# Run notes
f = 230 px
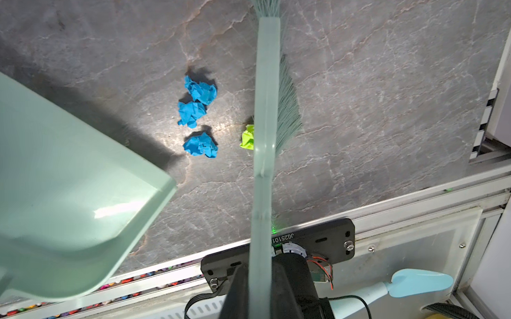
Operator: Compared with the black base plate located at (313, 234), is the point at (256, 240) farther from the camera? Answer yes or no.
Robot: No.
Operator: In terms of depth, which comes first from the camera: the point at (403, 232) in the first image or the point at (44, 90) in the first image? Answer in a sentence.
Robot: Between the point at (403, 232) in the first image and the point at (44, 90) in the first image, the one that comes first in depth is the point at (44, 90) in the first image.
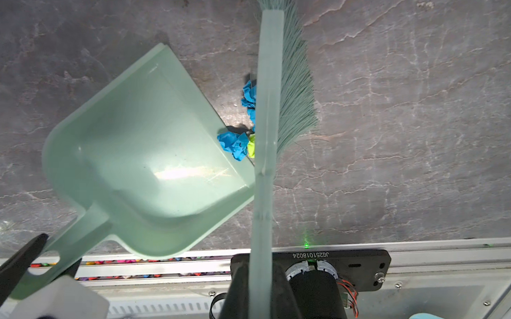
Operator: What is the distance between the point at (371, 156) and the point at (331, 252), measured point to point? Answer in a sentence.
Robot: The estimated distance from the point at (331, 252) to the point at (371, 156) is 13.4 centimeters.
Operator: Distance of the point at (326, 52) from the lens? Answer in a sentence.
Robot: From the look of it, the point at (326, 52) is 17.4 centimeters from the camera.
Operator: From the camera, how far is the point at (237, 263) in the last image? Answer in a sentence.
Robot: The scene depth at the point at (237, 263) in the last image is 29.3 centimeters.
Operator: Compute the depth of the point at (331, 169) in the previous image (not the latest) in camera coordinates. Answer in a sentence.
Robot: The estimated depth of the point at (331, 169) in the previous image (not the latest) from the camera is 25.2 centimeters.
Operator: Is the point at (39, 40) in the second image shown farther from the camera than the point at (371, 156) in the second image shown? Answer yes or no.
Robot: No.
